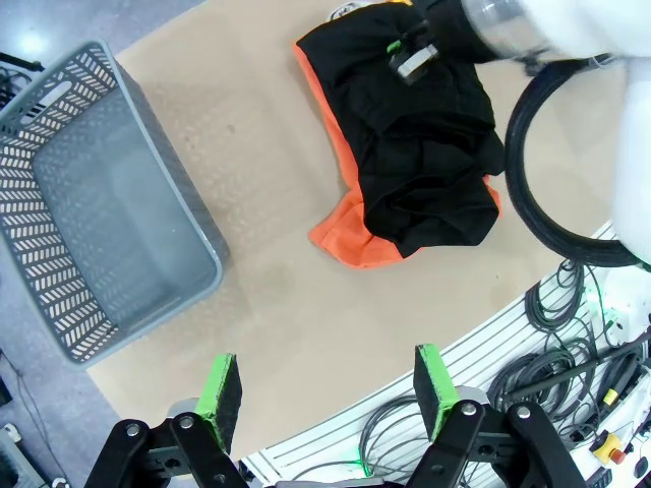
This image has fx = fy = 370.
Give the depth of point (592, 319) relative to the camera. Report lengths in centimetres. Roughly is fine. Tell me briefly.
Roughly 70 centimeters.
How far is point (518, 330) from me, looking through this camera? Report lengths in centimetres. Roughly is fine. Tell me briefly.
About 68 centimeters from the camera.
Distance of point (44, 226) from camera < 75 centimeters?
yes
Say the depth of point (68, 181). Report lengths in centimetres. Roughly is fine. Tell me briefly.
Depth: 41 centimeters.
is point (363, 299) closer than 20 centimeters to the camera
no
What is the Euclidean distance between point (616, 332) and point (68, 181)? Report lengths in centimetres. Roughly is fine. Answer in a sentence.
It's about 113 centimeters.
